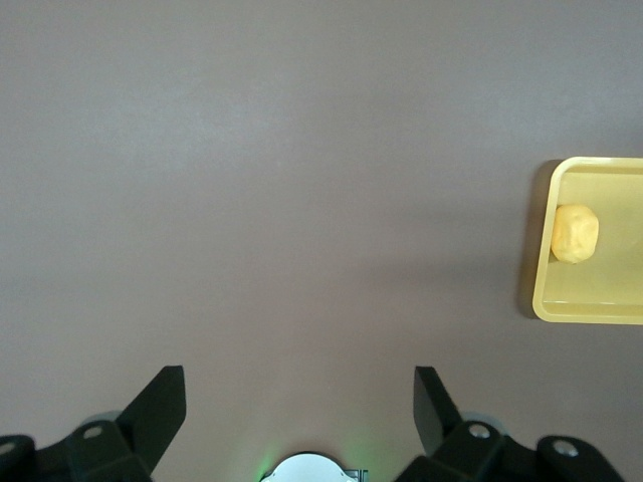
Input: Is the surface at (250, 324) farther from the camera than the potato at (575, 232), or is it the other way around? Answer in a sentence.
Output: Comparing the surface at (250, 324) with the potato at (575, 232), the object at greater depth is the surface at (250, 324).
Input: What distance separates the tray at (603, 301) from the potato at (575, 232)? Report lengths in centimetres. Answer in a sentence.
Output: Between the tray at (603, 301) and the potato at (575, 232), the distance is 16.1 centimetres.
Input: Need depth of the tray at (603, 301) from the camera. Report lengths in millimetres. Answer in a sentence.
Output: Measured from the camera, the tray at (603, 301) is 641 millimetres away.
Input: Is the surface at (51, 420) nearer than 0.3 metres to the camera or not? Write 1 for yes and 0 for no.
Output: 0
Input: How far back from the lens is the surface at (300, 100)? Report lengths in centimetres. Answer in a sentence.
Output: The surface at (300, 100) appears at a camera distance of 58.8 centimetres.
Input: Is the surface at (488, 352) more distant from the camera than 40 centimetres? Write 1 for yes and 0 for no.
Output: 1
